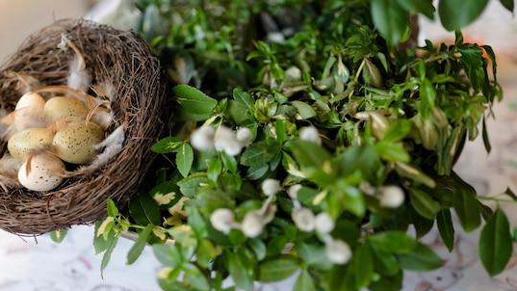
How far should the jaws open to grab the green leaf at pixel (496, 243)?

Around 1.7 cm.

check: width of the beige egg at pixel (78, 142) < 6 cm?

Yes.

Give an estimate of the overall length of the green leaf at pixel (496, 243).

Around 3.4 cm.

